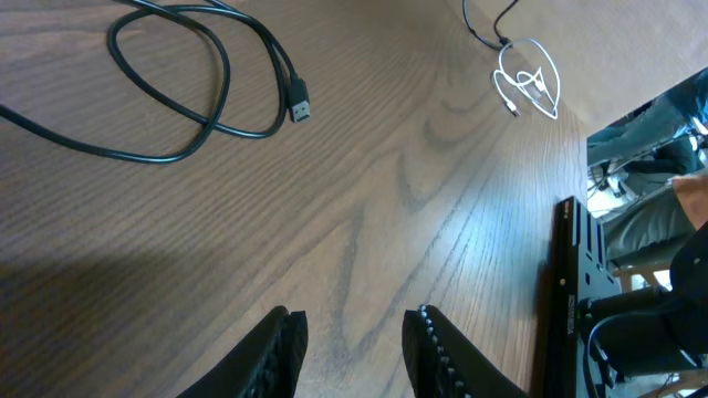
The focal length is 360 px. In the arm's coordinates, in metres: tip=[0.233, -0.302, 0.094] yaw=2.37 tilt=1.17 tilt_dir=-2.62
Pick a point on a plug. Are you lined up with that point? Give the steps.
Plug: pixel (299, 98)
Where the gripper would land if it went straight down: (232, 382)
Error right in the image ≈ 0.005 m
Error up in the image ≈ 0.191 m
Image right, in the arm's axes = (cos(yaw), sin(yaw)) = (cos(2.37), sin(2.37)) = (-0.717, 0.697)
Image up, in the arm's axes = (-sin(yaw), cos(yaw)) = (-0.697, -0.717)
Move = error right * image right + error up * image up = 0.005 * (-0.717, 0.697) + 0.191 * (-0.697, -0.717) = (-0.137, -0.133) m
Target = tip + move = (0.233, -0.302) + (-0.137, -0.133) = (0.096, -0.435) m
Distance to move = sqrt((-0.137)^2 + (-0.133)^2) = 0.191 m
Lined up (within 0.02 m)? 0.191 >= 0.02, so no
